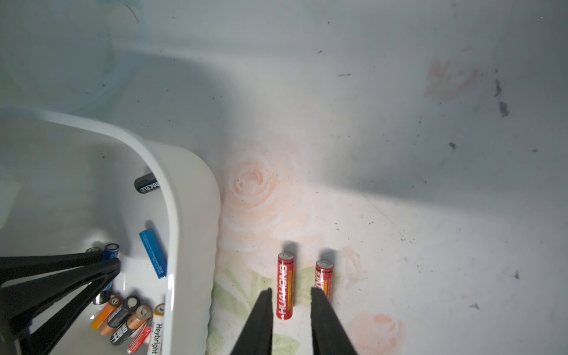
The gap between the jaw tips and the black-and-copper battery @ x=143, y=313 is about 0.186 m.
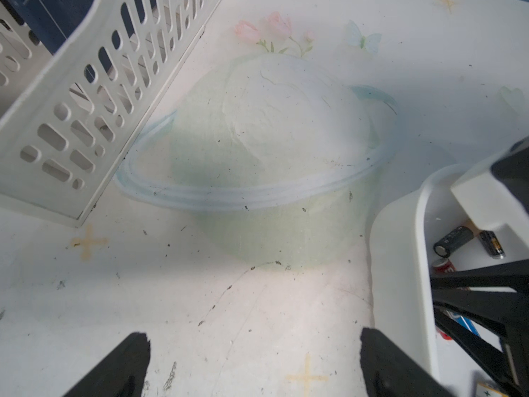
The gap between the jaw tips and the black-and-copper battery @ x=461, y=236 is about 0.215 m.
